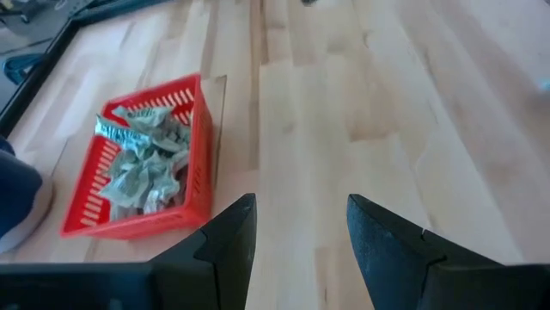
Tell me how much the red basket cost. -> Can't tell from the photo.
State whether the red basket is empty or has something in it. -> It has crumpled items in it.
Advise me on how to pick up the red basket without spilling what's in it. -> Grip it firmly by the rim and keep it level as you lift.
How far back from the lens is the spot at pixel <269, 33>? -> 38.7 centimeters
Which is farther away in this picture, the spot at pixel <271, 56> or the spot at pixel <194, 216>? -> the spot at pixel <271, 56>
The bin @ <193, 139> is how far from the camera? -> 23.1 centimeters
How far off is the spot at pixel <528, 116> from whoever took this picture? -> 22.4 centimeters
